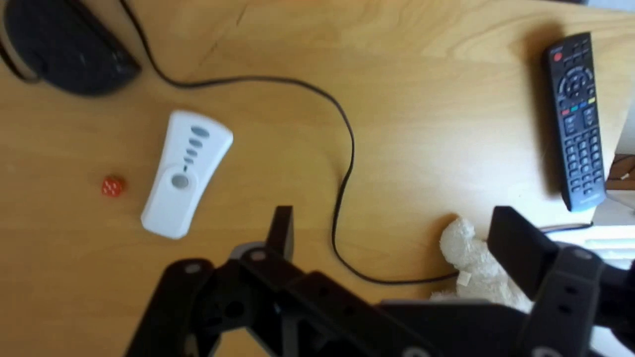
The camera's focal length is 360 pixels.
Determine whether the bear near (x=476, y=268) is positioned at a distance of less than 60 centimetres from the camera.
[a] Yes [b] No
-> a
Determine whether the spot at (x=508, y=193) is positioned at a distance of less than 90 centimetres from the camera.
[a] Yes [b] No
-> a
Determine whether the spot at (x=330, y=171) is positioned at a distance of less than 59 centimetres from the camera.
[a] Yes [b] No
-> a
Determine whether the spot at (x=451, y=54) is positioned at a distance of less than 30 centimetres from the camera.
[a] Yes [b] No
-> b
